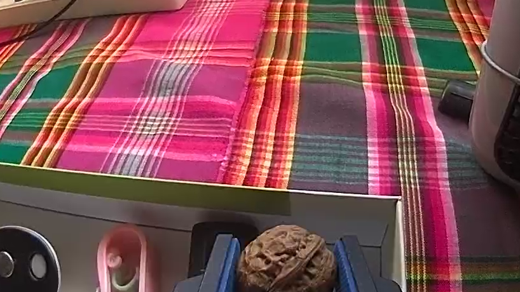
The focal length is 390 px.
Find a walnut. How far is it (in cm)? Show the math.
Pixel: (287, 273)
Edges: (240, 285), (335, 262)
Span in pixels = sqrt((335 - 240)^2 + (285 - 262)^2) = 98 px
Physical span: about 2.8 cm
Depth = focal length * physical span / span in pixels = 390 * 2.8 / 98 = 11.1 cm
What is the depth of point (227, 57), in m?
0.25
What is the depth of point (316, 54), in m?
0.25
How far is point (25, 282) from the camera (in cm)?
13.0
